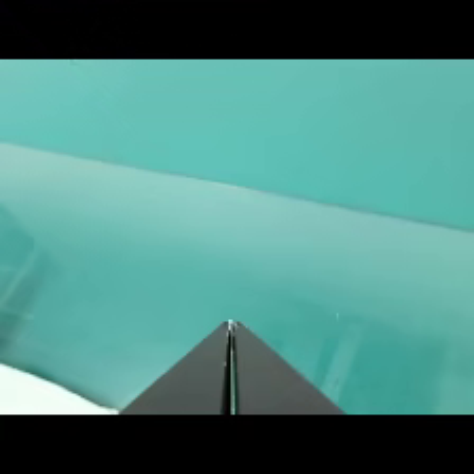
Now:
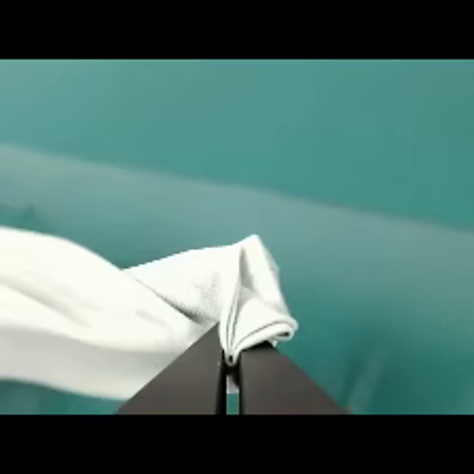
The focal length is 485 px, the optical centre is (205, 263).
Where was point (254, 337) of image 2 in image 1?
moved
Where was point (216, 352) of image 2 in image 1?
on the gripper
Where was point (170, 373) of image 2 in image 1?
on the gripper
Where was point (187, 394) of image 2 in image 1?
on the gripper
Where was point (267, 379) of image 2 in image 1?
on the gripper
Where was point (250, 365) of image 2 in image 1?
on the gripper
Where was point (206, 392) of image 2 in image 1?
on the gripper
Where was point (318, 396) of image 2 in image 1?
on the gripper
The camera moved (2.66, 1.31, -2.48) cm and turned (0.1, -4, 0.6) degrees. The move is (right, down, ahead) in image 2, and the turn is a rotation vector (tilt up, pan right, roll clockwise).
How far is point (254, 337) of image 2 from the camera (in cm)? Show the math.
In image 1: it moved, so can't triangulate
Depth by eye ≈ 15.0 cm
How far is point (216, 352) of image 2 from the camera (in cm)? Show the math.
In image 1: it moves with the camera, so can't triangulate
Depth by eye ≈ 14.1 cm
